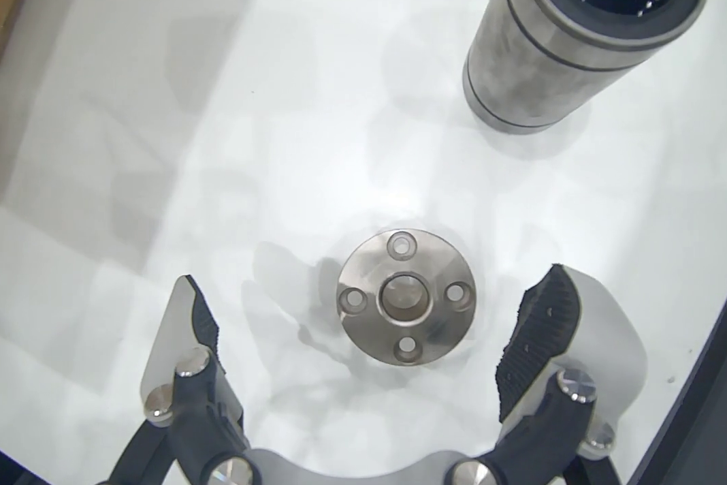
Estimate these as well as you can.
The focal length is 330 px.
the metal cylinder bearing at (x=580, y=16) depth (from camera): 7.3 centimeters
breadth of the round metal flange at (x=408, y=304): 5.6 centimeters
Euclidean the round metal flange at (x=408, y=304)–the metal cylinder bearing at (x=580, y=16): 10.1 centimeters
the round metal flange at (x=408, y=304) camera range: 12.9 centimeters
